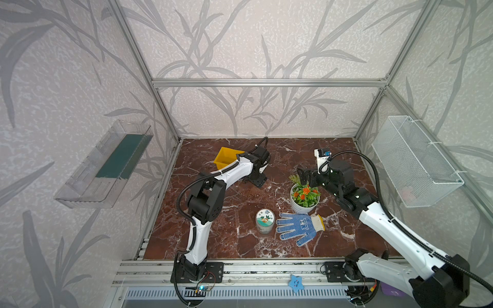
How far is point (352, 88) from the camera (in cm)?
102.0
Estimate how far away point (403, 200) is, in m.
0.740
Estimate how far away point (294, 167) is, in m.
1.090
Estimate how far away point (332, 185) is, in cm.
62.4
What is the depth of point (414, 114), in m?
0.815
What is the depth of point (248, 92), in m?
1.033
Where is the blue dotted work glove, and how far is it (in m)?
(295, 225), 0.874 m
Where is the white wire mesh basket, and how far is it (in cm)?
(425, 177), 62.7 cm
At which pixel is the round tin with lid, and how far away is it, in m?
(265, 217), 0.811 m
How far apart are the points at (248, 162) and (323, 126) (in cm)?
73.3
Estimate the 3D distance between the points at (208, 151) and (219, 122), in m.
0.195
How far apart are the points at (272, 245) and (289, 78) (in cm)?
80.9
